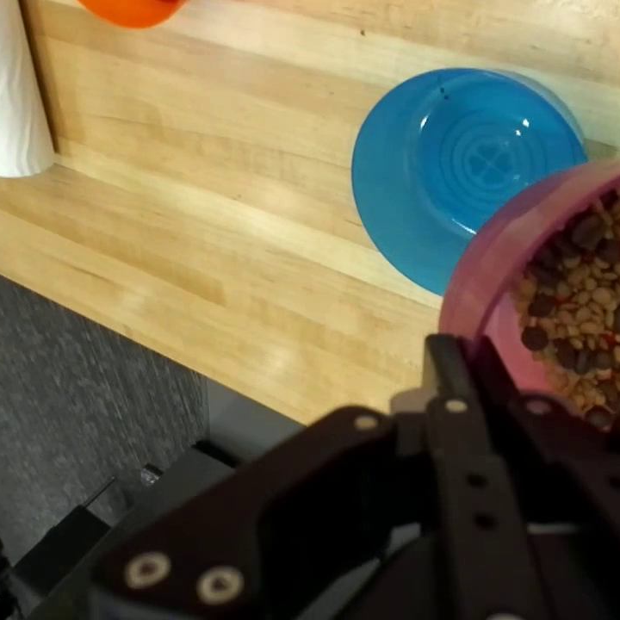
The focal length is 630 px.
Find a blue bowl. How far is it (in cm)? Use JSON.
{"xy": [468, 132], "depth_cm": 32.8}
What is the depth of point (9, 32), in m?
0.432
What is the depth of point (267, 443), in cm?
245.6
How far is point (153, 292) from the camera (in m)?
0.552
